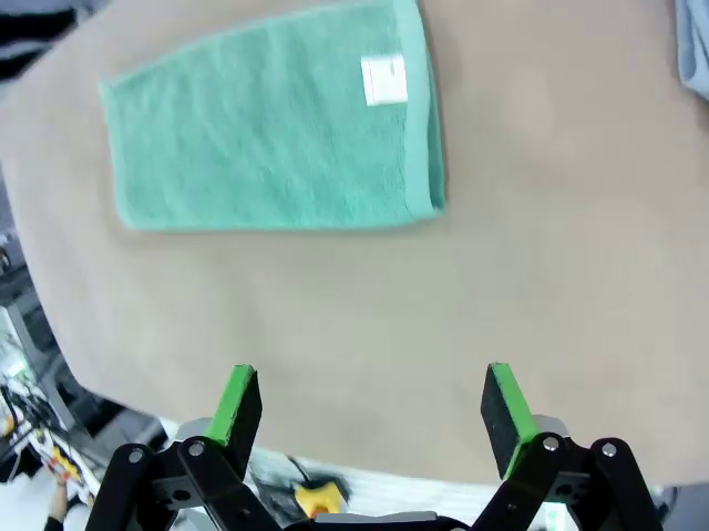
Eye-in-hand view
1. camera to point (634, 38) distance pls
201 millimetres
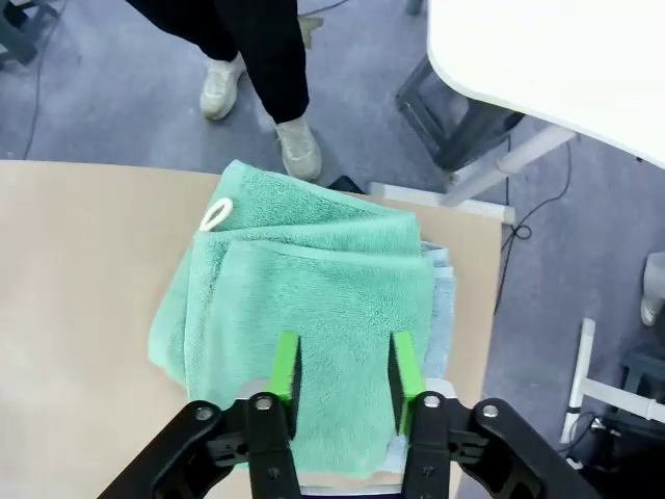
2. camera to point (202, 81) distance pls
1193 millimetres
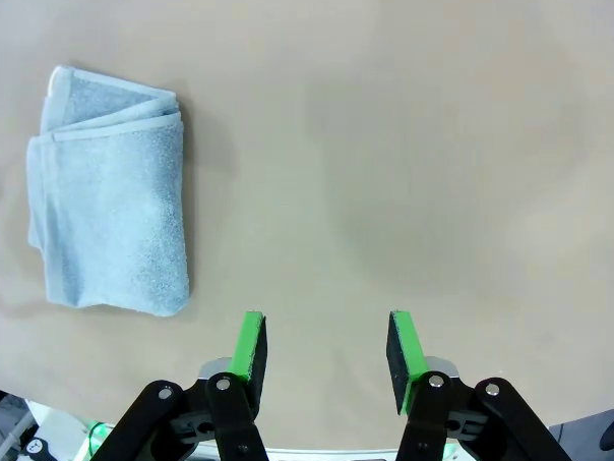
3. camera to point (174, 310) distance pls
304 millimetres
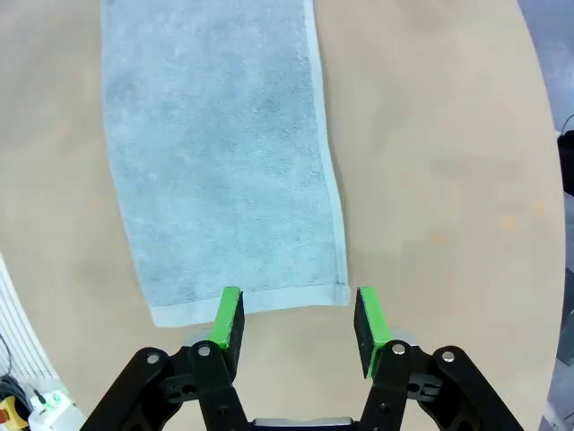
4. camera to point (395, 410) distance pls
74 millimetres
